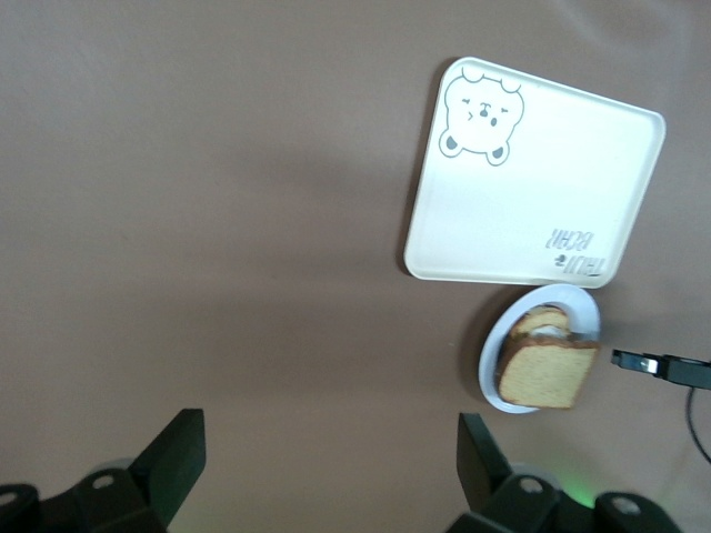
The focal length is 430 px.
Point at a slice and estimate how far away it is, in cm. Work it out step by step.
Position in the image: (544, 369)
Endpoints: (500, 368), (586, 376)
Size in the image = √((586 - 500)² + (376 - 368)²) = 86 px
True size ≈ 13.0 cm
Depth = focal length × true size / size in the image = 430 × 13.0 / 86 = 65.0 cm
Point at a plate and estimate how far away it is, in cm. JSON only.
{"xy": [567, 297], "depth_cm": 63.3}
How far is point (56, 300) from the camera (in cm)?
42.4
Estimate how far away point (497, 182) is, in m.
0.557
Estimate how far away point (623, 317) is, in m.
0.741
